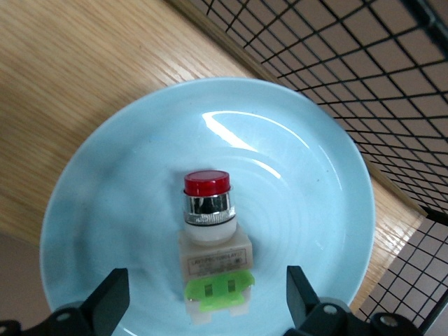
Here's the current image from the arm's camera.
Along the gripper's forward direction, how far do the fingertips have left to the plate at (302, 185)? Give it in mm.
10mm along the approach axis.

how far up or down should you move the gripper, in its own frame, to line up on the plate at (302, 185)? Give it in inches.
You'd move 2.1in up.

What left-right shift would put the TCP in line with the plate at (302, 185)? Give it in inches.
For the plate at (302, 185): 2.3in to the right.

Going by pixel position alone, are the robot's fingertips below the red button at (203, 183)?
Yes.

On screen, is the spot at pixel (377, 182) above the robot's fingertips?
Yes.

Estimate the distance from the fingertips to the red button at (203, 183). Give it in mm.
Approximately 66mm.

